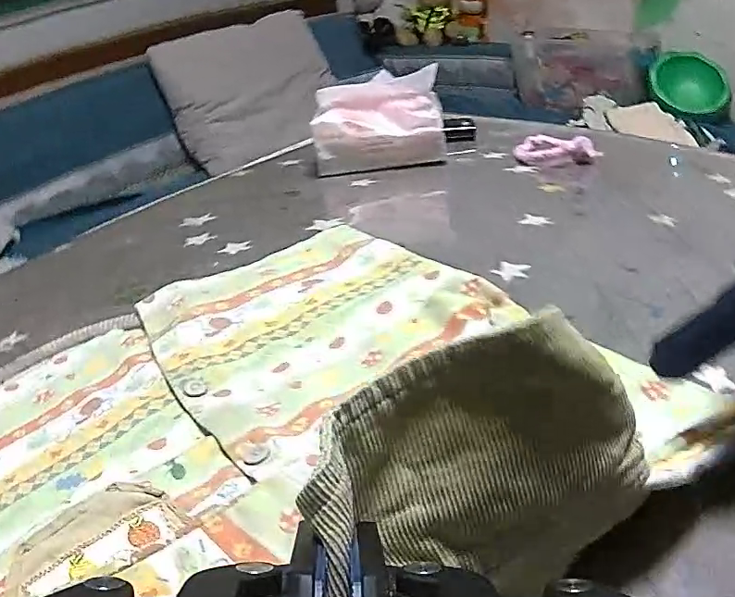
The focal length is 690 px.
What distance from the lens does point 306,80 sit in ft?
7.138

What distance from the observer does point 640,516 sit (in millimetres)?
227

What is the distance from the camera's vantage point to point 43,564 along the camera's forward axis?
23.2cm

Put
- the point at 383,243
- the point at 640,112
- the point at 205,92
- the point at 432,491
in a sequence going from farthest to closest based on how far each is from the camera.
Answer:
the point at 205,92, the point at 640,112, the point at 383,243, the point at 432,491

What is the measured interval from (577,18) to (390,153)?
71.44 inches

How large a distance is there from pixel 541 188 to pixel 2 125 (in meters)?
1.644

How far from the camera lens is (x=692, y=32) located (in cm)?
183.0

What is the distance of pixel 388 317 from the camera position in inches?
14.68

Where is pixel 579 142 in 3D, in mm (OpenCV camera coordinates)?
(190, -143, 586)

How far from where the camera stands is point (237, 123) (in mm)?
2020

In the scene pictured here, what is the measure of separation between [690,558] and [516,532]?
0.296ft

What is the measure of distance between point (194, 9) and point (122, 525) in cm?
287.7

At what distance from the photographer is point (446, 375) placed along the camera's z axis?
15.2cm

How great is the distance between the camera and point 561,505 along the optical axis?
16.9 centimetres

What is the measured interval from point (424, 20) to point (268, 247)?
7.184 feet

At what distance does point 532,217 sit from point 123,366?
0.303 metres

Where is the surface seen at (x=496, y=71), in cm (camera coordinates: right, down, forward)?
(42.6, -75.2, 215.6)

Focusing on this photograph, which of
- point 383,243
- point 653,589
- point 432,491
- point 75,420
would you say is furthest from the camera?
point 383,243

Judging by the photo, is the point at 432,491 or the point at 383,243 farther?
the point at 383,243

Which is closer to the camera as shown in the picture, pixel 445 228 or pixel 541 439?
pixel 541 439

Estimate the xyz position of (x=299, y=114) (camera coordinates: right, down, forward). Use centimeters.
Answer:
(-21.1, -58.7, 212.2)

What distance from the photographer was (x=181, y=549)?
22.7 centimetres

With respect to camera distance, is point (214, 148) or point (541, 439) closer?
point (541, 439)
